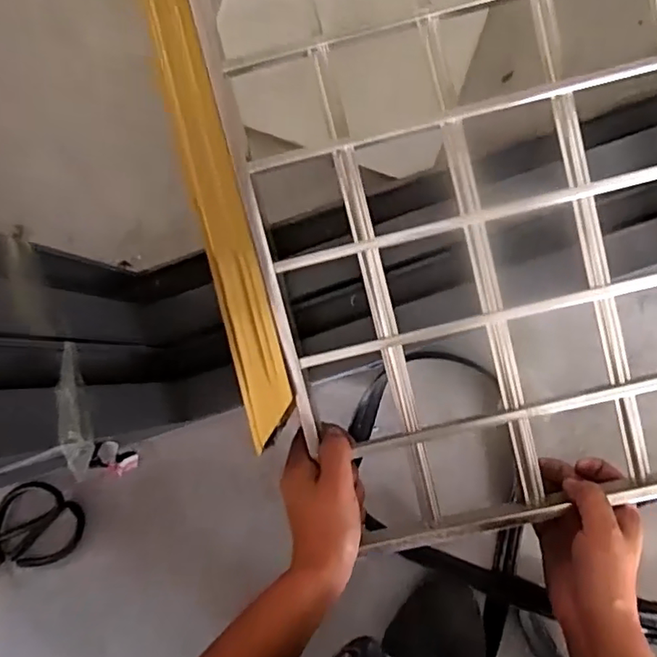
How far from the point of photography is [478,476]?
0.515 metres

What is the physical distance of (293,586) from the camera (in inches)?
15.81

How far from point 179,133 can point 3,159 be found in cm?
26.4

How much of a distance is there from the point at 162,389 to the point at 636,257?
38.6cm

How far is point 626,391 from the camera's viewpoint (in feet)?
1.354

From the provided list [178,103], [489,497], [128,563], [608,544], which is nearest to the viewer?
[608,544]

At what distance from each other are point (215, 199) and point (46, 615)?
45.5cm

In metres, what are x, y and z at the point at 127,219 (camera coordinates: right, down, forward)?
(-0.189, -0.107, 0.583)

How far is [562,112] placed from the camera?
0.398m

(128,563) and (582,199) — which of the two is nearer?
(582,199)

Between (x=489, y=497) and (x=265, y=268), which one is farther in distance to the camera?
(x=489, y=497)

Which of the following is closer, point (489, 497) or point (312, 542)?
point (312, 542)

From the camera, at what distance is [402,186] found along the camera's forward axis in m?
0.469

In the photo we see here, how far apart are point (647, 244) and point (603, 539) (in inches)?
8.92

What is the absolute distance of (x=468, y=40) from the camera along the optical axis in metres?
0.484

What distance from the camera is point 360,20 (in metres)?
0.512

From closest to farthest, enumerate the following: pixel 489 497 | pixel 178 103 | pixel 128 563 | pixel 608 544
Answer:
pixel 608 544
pixel 178 103
pixel 489 497
pixel 128 563

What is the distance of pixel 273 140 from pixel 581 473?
0.395m

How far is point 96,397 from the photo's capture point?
1.264 ft

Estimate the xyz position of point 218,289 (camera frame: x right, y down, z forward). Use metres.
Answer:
(-0.080, -0.030, 0.450)

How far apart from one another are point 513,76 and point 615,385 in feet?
0.958

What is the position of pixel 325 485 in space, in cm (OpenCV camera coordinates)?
(0.1, 11.6, 43.0)

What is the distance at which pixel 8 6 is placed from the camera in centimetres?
59.0
